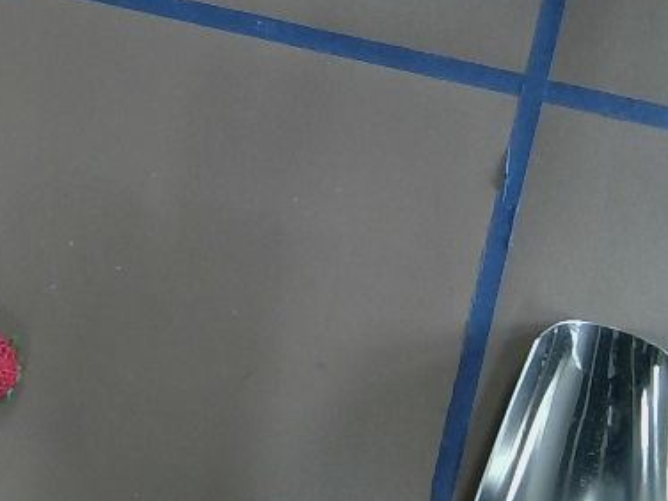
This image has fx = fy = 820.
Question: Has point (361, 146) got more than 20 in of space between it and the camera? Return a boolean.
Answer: false

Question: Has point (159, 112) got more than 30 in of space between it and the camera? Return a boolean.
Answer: false

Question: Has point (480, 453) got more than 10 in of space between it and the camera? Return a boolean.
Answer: true

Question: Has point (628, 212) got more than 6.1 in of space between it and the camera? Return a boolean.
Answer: true

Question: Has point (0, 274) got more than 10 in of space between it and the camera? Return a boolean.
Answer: true

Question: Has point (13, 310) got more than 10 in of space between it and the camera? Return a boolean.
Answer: true

